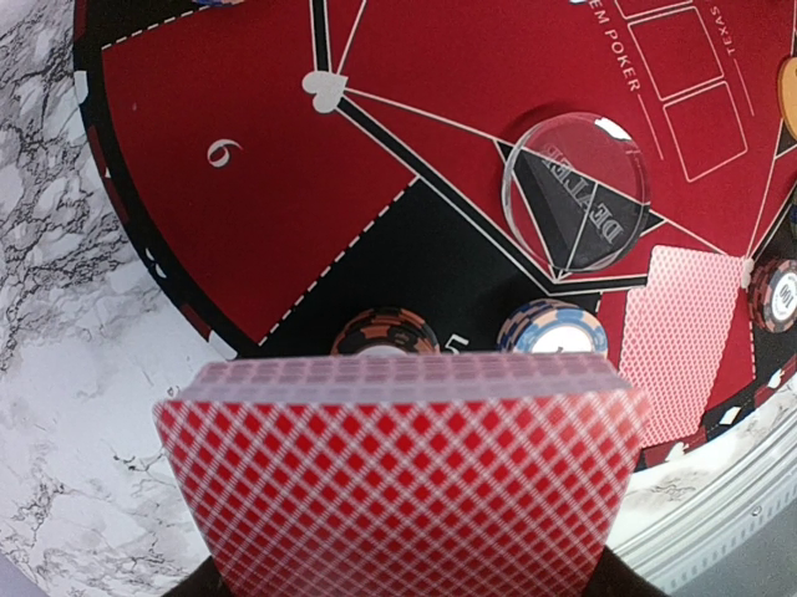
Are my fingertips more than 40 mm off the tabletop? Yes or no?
Yes
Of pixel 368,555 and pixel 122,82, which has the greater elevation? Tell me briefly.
It's pixel 368,555.
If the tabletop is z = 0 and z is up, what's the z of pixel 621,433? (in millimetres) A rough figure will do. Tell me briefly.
It's 115 mm up.
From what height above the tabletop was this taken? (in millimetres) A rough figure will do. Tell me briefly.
The camera is at 152 mm.
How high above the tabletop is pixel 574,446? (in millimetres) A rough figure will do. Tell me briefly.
Its height is 115 mm.
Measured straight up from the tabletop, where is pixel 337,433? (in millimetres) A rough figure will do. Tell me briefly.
It's 114 mm up.
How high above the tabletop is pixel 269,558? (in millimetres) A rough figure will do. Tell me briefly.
It's 112 mm up.
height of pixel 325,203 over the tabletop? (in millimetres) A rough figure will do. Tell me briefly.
It's 0 mm up.
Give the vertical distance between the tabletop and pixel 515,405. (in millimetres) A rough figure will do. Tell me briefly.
Its height is 115 mm.
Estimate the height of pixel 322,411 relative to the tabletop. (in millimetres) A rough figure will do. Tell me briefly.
Its height is 113 mm.
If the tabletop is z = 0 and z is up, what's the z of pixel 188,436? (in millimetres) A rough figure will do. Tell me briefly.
Its height is 112 mm.
